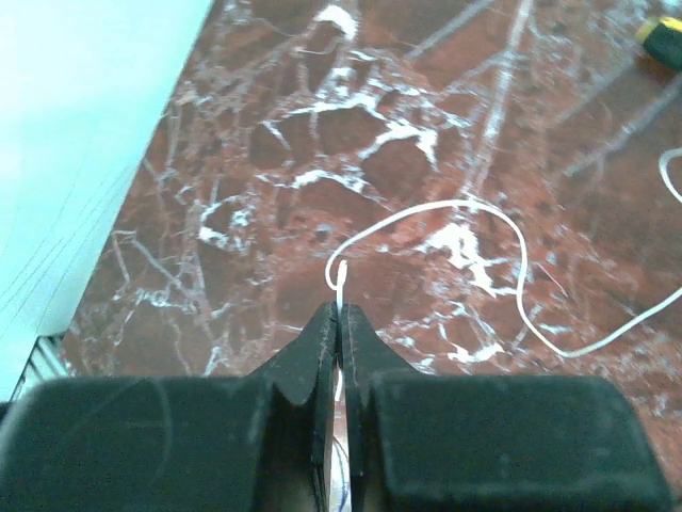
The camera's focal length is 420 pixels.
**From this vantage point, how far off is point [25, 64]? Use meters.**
0.499 m, roughly.

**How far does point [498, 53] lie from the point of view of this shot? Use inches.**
Maybe 14.2 in.

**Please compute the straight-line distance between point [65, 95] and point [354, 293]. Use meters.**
Somewhere around 0.474 m.

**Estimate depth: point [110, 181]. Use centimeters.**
63.7 cm, roughly.

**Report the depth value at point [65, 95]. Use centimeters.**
54.3 cm from the camera.

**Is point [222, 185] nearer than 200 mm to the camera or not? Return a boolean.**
false

